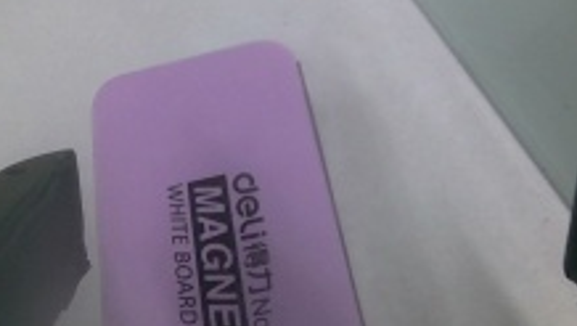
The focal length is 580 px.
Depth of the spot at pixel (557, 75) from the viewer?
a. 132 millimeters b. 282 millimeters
a. 132 millimeters
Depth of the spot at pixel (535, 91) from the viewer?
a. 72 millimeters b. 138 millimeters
b. 138 millimeters
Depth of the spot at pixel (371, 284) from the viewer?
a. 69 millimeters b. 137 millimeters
b. 137 millimeters
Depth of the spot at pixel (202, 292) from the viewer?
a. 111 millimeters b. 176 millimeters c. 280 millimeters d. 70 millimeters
a. 111 millimeters
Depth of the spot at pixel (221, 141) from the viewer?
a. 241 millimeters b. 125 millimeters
b. 125 millimeters
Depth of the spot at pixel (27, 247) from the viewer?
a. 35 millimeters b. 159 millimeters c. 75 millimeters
c. 75 millimeters
